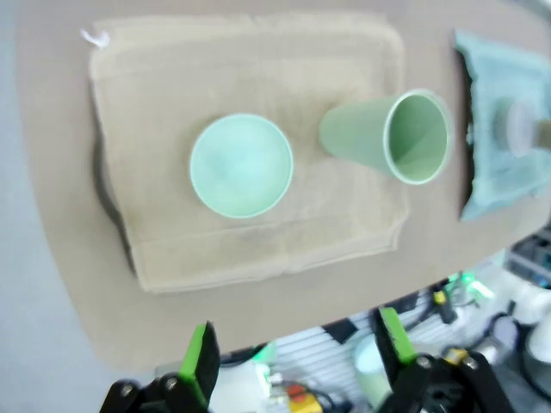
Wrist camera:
Is the pale green bowl located at [242, 166] nearer the camera than the beige mat located at [250, 233] is? yes
how far is the beige mat located at [250, 233] from the pale green bowl located at [242, 166] in real life
Give it in inches. approx. 4.0 inches
how far apart the point at [105, 32] and the point at [293, 16]
Give it in inches. approx. 9.5 inches
Depth reading at the point at [290, 139]? Give it in inches. approx. 15.9 inches
Camera-to-point at [293, 16] range? Give it in inches. approx. 14.3 inches
